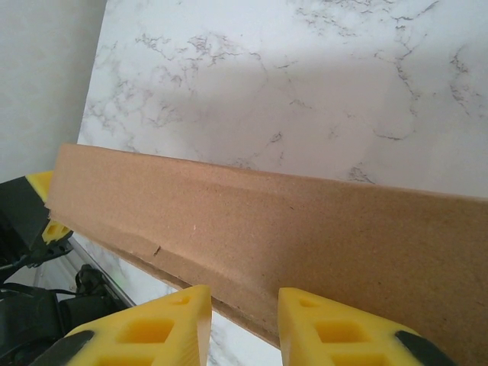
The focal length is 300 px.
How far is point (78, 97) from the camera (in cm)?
62.0
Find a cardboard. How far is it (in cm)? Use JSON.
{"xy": [399, 255], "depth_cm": 7.8}
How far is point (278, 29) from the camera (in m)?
0.304
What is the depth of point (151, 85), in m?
0.443
